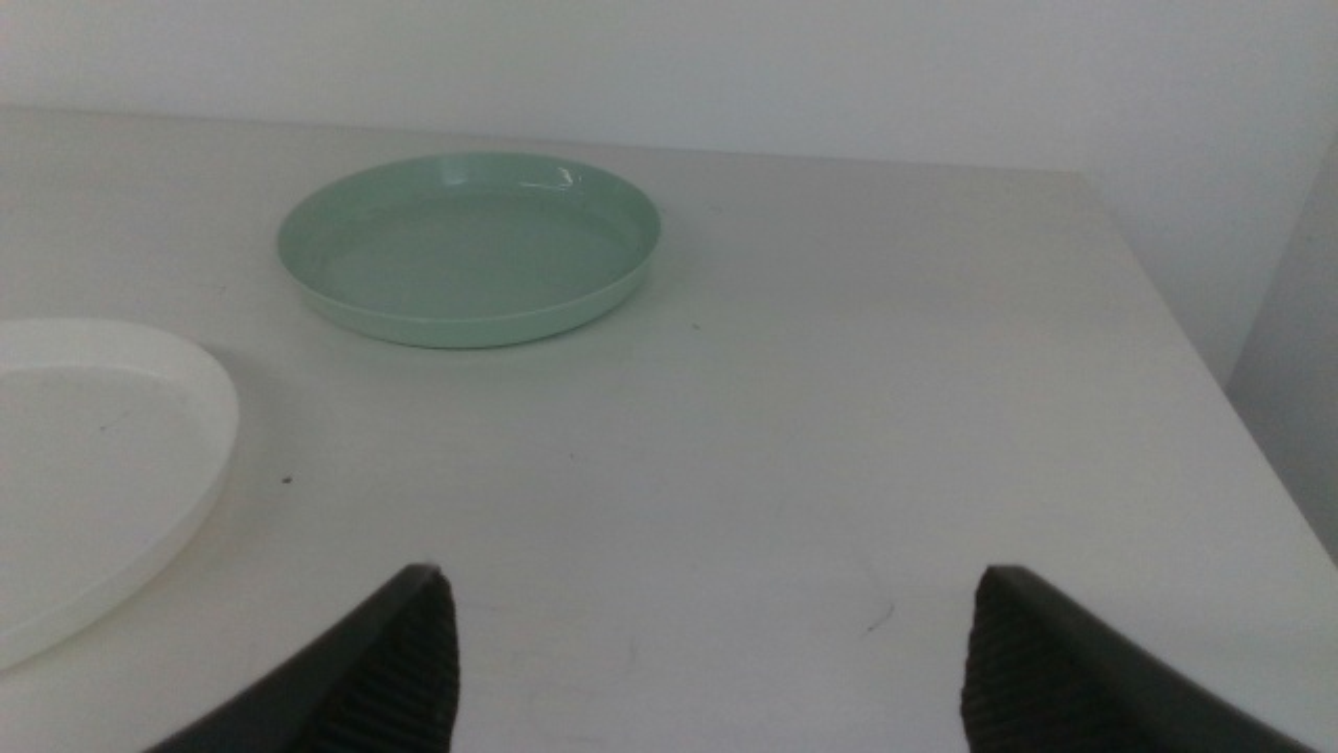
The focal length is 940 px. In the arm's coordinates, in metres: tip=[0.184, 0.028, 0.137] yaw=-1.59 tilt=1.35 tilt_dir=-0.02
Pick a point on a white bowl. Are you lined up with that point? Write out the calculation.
White bowl: at (86, 471)
Going straight down, the gripper lands: below the image
Error right in the image ≈ -0.213 m
Error up in the image ≈ 0.181 m
Image right, in the arm's axes = (cos(yaw), sin(yaw)) = (cos(-1.59), sin(-1.59)) = (-0.019, -1.000)
Image up, in the arm's axes = (-sin(yaw), cos(yaw)) = (1.000, -0.019)
Move = error right * image right + error up * image up = -0.213 * (-0.019, -1.000) + 0.181 * (1.000, -0.019) = (0.185, 0.210) m
Target = tip + move = (0.184, 0.028) + (0.185, 0.210) = (0.369, 0.238) m
Length of the move = sqrt(0.185^2 + 0.210^2) = 0.280 m
Lined up (within 0.02 m)? 0.280 >= 0.02, so no
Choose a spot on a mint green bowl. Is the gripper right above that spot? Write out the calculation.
Mint green bowl: at (471, 247)
Going straight down, the gripper lands: below the image
Error right in the image ≈ -0.109 m
Error up in the image ≈ 0.361 m
Image right, in the arm's axes = (cos(yaw), sin(yaw)) = (cos(-1.59), sin(-1.59)) = (-0.019, -1.000)
Image up, in the arm's axes = (-sin(yaw), cos(yaw)) = (1.000, -0.019)
Move = error right * image right + error up * image up = -0.109 * (-0.019, -1.000) + 0.361 * (1.000, -0.019) = (0.363, 0.102) m
Target = tip + move = (0.184, 0.028) + (0.363, 0.102) = (0.547, 0.130) m
Length of the move = sqrt(0.363^2 + 0.102^2) = 0.377 m
Lined up (within 0.02 m)? 0.377 >= 0.02, so no
